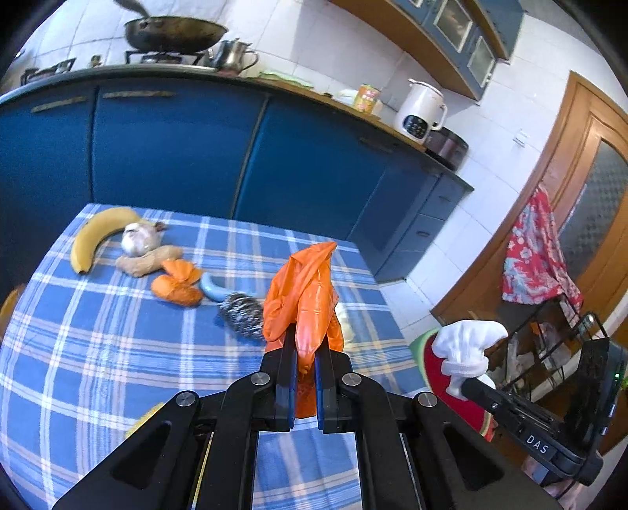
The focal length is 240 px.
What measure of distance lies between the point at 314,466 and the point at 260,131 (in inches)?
23.77

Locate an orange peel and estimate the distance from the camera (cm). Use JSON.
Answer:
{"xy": [176, 286], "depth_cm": 23.8}

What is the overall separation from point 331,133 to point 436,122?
735mm

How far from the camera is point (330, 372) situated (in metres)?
0.082

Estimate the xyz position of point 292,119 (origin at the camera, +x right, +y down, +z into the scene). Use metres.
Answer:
(-0.038, -0.355, 0.497)

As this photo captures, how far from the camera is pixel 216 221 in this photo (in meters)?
0.391

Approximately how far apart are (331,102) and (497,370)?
53.61 inches

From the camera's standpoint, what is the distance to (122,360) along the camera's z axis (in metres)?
0.171

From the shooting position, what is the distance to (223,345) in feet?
0.772

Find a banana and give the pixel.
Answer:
(98, 238)

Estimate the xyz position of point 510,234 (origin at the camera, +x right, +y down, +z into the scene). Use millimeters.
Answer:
(1079, -181, 949)

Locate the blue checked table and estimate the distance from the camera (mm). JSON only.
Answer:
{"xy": [117, 352], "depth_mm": 174}

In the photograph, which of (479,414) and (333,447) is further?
(479,414)

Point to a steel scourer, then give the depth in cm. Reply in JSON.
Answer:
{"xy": [241, 314], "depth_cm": 23.1}

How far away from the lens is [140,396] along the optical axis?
0.156 m

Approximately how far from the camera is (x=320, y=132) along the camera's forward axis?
0.554 metres

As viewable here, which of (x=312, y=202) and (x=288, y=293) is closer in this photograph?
(x=288, y=293)

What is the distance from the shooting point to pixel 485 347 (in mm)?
159

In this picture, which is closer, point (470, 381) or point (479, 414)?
point (470, 381)

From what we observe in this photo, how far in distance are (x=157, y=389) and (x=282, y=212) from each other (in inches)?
23.61

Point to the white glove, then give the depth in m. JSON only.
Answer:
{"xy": [468, 344], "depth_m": 0.164}

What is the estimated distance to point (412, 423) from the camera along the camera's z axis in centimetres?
6.0
